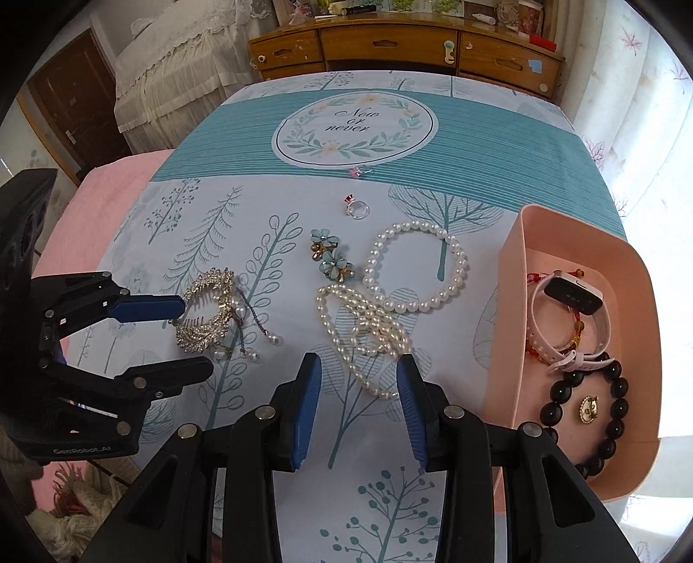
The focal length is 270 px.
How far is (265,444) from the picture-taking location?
67mm

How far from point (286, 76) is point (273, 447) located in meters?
1.260

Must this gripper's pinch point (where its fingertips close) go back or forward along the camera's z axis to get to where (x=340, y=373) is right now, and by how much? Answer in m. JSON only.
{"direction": "forward", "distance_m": 0.029}

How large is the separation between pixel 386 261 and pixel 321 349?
0.247 ft

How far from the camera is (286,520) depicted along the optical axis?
120mm

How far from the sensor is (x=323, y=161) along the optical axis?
245mm

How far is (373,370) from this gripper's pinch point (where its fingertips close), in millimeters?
30

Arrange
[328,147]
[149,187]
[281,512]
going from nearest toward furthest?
[281,512], [328,147], [149,187]

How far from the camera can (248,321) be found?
18.1 centimetres

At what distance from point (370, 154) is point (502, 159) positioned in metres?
0.141

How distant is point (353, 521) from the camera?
11.8 cm

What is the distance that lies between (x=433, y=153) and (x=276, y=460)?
0.898 feet

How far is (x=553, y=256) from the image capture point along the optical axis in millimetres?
167

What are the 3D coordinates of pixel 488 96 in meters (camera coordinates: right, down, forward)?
(0.210, -0.316, 0.290)

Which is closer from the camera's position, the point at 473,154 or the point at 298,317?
the point at 298,317

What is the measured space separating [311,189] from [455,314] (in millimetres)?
165

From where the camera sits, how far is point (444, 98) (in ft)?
0.942

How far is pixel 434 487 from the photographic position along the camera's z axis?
0.398 ft

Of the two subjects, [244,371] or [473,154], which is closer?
[244,371]

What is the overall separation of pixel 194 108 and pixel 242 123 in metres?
1.146

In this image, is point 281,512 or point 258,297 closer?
point 281,512

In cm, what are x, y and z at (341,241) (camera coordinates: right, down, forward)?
(-1.0, -4.2, 19.9)

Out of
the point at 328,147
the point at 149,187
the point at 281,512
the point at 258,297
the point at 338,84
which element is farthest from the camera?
the point at 338,84

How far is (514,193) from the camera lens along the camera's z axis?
0.200 m

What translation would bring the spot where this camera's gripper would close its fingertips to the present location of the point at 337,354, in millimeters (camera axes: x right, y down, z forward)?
(-12, 0, 35)

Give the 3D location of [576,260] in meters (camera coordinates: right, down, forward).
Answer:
(0.179, -0.029, 0.158)

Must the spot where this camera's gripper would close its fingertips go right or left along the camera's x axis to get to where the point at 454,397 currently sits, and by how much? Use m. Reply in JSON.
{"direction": "right", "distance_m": 0.058}
